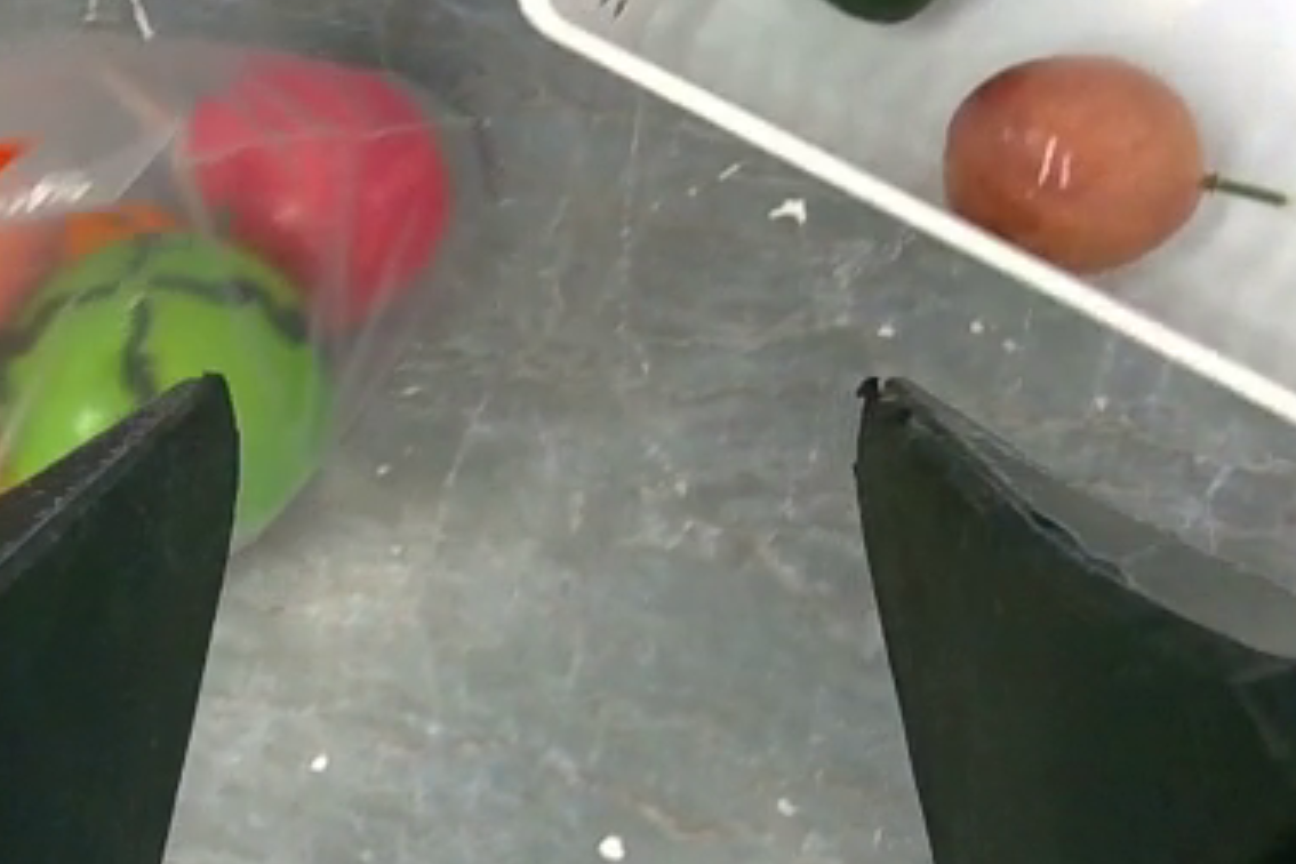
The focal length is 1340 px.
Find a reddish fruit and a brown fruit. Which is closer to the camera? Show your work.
Reddish fruit: at (320, 169), depth ≈ 38.1 cm
Brown fruit: at (1074, 152), depth ≈ 34.0 cm
Comparison: 34.0 < 38.1
Closer to the camera: brown fruit
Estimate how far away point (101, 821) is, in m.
0.10
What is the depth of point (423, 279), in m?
0.44
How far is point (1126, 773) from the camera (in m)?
0.08
